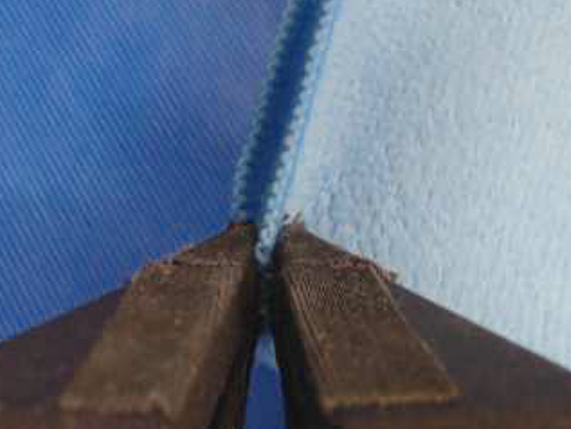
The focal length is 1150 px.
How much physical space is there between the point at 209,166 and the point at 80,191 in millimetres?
23

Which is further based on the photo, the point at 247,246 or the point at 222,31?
the point at 222,31

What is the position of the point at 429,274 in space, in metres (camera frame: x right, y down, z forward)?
(0.022, 0.009, 0.176)

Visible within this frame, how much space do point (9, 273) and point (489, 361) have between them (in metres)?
0.109

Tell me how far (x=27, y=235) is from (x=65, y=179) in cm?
1.1

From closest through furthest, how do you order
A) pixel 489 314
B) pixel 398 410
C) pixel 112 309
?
1. pixel 398 410
2. pixel 112 309
3. pixel 489 314

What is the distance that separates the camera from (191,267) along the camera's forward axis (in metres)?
0.137

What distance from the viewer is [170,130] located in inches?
7.65

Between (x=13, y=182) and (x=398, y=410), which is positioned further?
(x=13, y=182)

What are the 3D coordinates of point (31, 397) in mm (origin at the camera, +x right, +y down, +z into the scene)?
(-21, 15, 93)

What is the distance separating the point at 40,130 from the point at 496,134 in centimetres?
7.7

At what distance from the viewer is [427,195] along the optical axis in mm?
179

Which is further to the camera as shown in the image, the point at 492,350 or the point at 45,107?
the point at 45,107

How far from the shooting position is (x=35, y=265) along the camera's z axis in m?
0.191

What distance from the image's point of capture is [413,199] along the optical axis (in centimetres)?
17.9

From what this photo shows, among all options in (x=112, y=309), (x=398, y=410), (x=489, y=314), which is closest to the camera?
(x=398, y=410)

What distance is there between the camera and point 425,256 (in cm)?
17.6

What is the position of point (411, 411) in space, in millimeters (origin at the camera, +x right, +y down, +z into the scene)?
(10, 15, 90)

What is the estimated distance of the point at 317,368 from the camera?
0.332 feet

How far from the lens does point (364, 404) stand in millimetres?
92

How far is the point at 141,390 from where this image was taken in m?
0.094

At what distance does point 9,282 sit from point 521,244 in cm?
8.4

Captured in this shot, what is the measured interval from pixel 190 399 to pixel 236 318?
3.4 cm
